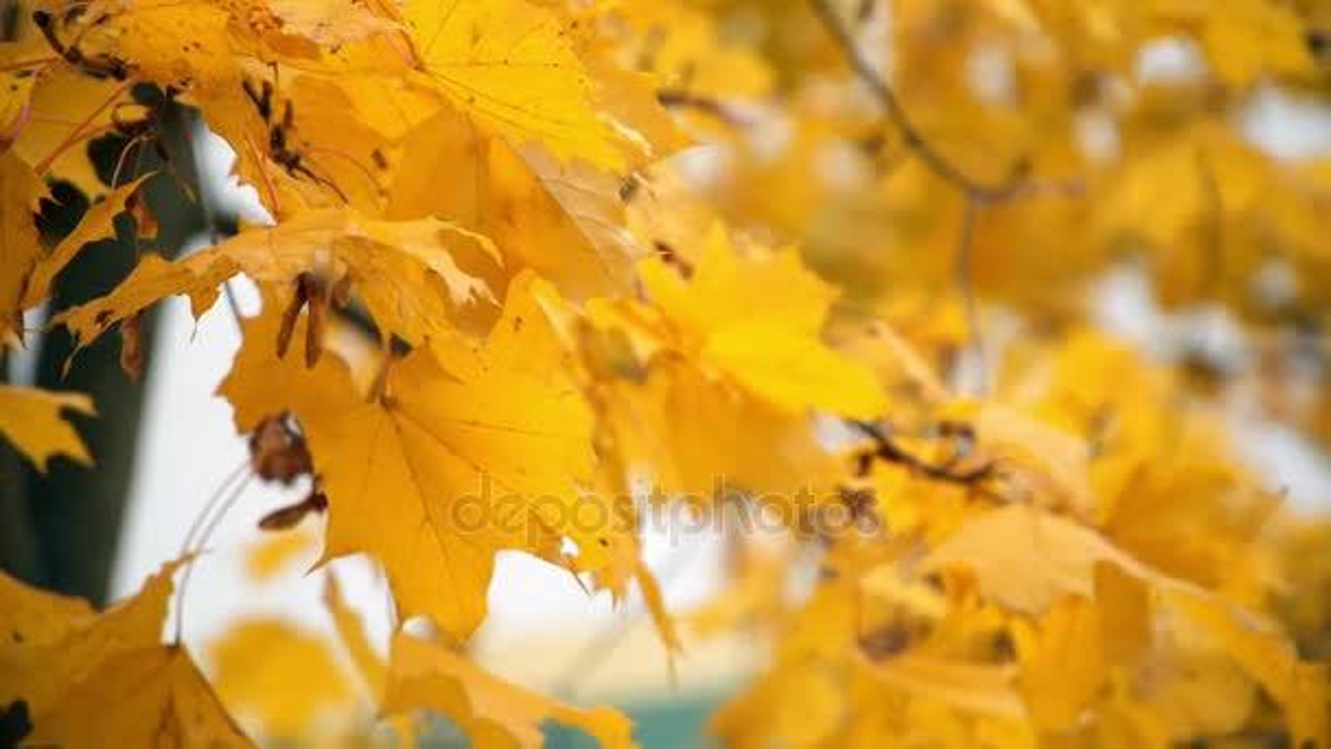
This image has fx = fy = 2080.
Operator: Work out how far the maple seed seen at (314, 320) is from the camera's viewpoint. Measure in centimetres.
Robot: Somewhere near 72.8 centimetres.
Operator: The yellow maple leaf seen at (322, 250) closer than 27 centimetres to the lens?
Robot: No
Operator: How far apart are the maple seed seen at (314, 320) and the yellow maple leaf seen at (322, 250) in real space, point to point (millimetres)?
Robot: About 61 millimetres, straight-line.
